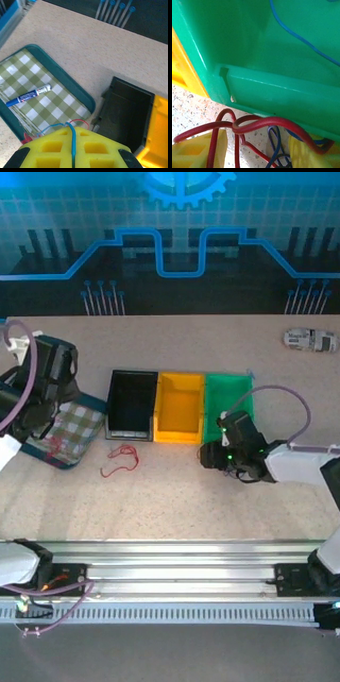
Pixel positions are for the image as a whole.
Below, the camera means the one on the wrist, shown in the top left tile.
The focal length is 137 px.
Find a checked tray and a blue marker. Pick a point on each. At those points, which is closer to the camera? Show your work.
Checked tray: at (75, 87), depth ≈ 42.0 cm
Blue marker: at (28, 95), depth ≈ 37.4 cm
Depths: 37.4 < 42.0
Closer: blue marker
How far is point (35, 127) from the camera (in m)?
0.358
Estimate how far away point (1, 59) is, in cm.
43.6
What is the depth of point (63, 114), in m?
0.381
